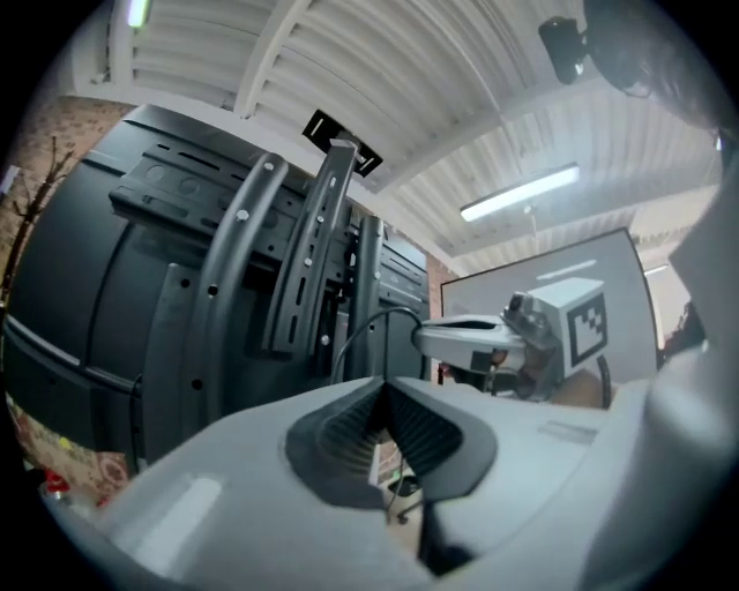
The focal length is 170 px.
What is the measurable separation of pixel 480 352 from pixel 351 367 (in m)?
0.184

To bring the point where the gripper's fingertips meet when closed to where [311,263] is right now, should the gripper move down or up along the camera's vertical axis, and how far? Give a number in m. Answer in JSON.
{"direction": "up", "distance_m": 0.101}

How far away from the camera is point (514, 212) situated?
185.0cm

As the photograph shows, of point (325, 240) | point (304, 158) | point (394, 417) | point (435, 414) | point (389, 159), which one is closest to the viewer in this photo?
point (435, 414)

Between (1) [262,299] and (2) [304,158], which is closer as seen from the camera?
(1) [262,299]

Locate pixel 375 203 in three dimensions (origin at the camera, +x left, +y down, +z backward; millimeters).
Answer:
(4, -992, -1802)

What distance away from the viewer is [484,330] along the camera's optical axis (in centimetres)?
15.7

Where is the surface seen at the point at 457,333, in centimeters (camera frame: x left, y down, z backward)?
(-7.6, 3.6, -15.4)

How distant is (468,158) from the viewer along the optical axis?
1.375m

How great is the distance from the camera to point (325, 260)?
0.926ft

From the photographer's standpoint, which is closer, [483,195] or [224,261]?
[224,261]

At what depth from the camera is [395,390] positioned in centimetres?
9.4

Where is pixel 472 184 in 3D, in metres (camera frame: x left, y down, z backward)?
(-1.085, -1.241, -1.646)

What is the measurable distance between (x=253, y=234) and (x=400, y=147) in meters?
1.876

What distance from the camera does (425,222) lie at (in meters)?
2.340

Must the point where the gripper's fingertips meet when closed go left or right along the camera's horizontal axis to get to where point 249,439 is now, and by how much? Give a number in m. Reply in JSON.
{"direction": "left", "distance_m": 0.053}

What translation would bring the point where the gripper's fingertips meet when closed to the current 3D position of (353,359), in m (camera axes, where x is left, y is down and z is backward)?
(0.042, 0.047, -0.148)

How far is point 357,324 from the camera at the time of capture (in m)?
0.271

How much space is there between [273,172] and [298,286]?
0.564ft

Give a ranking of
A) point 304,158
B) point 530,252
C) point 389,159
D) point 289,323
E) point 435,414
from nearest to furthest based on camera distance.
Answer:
point 435,414, point 289,323, point 304,158, point 389,159, point 530,252

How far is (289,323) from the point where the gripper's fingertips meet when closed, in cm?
16.8

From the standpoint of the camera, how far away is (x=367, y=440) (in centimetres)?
8.7

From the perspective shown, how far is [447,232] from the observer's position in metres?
2.492

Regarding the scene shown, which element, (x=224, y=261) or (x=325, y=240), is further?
(x=325, y=240)

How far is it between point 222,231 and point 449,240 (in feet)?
9.730

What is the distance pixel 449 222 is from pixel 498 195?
1113 millimetres

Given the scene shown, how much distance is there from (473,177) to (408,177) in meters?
0.750
